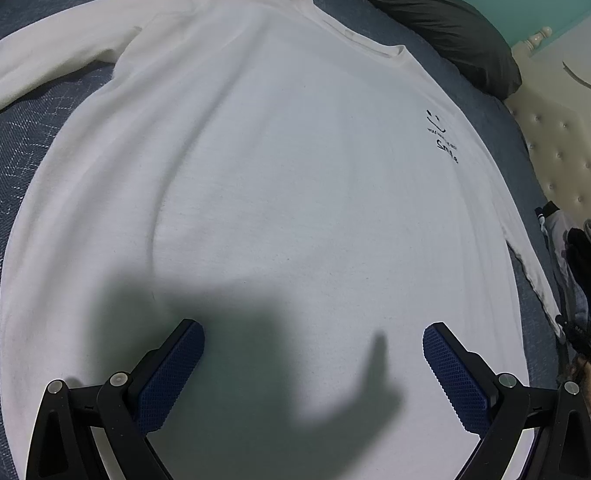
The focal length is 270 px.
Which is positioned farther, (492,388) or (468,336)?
(468,336)

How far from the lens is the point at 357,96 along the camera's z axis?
0.215 metres

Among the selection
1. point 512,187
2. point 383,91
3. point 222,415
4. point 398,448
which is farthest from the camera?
point 512,187

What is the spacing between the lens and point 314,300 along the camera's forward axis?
0.125 metres

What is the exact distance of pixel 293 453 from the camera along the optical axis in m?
0.091

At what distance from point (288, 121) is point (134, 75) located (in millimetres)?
103

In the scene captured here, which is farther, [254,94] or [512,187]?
[512,187]

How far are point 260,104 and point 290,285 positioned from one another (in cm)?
11.4

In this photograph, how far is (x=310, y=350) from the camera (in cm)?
11.5

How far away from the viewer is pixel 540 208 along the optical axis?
0.487m

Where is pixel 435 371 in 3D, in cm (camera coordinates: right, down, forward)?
(5.7, 5.4, 9.0)

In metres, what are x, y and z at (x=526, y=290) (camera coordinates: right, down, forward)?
(0.342, 0.076, 0.286)

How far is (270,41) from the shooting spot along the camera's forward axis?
189mm

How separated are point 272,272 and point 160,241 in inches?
2.02

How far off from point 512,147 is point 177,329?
923 millimetres

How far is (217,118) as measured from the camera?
135mm

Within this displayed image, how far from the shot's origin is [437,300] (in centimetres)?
16.7

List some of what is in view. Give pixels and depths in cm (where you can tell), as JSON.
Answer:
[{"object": "white long-sleeved shirt", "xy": [268, 207], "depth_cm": 13.2}, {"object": "blue-grey bed", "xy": [3, 173]}]
